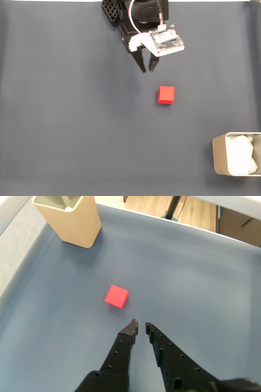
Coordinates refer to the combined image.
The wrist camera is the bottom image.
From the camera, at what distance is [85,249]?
305 millimetres

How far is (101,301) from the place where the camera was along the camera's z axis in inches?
10.65

